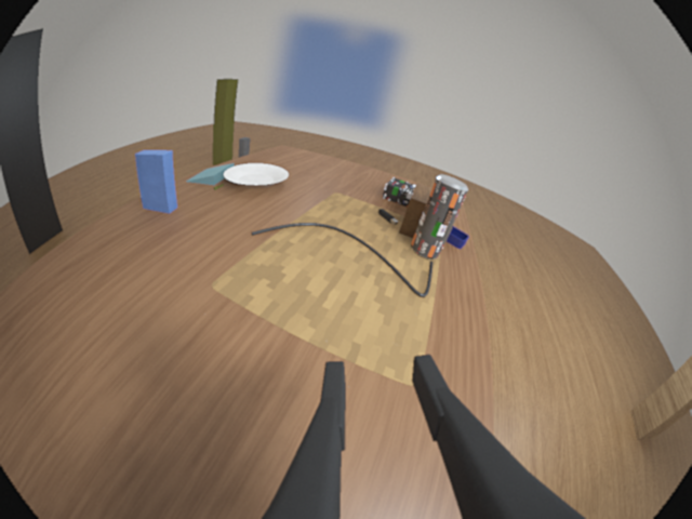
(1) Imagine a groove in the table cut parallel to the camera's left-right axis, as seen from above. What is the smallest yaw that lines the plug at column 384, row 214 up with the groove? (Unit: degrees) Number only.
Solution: 58
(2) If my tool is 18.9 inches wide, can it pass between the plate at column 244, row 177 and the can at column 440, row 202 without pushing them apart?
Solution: No.
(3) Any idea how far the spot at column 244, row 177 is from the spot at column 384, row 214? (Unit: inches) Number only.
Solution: 12.9
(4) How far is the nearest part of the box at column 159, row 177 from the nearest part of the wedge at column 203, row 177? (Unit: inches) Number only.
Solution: 4.7
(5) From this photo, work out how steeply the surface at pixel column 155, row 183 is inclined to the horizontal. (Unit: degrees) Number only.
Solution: 90
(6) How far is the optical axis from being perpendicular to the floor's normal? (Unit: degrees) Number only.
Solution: 36
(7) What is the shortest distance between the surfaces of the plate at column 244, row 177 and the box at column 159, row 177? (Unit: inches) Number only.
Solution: 4.9
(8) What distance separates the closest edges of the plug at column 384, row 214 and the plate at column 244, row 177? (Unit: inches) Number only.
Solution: 8.3
